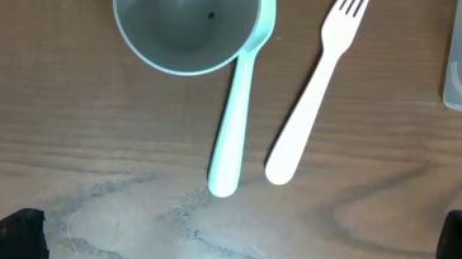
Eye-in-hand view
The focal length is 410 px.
Poking the spoon located at (226, 158) so it drifts away from the white fork located at (344, 17): left or right side, as the camera sees it? Answer: Right
To push the white fork located at (344, 17) away from the gripper, which side of it should your hand go on, left or right, as seen from the camera? Answer: Left
